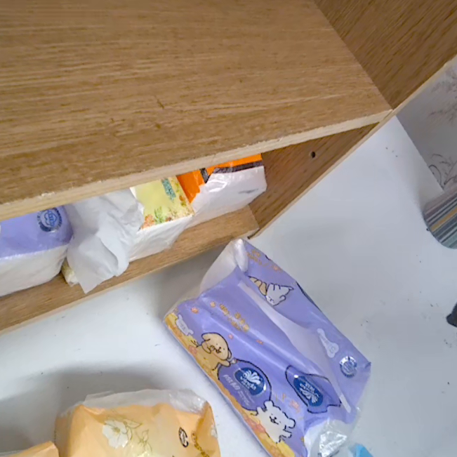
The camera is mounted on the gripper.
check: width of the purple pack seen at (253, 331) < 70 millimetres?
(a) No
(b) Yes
(a)
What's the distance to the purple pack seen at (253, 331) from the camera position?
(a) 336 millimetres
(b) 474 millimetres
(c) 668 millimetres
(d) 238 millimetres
(a)
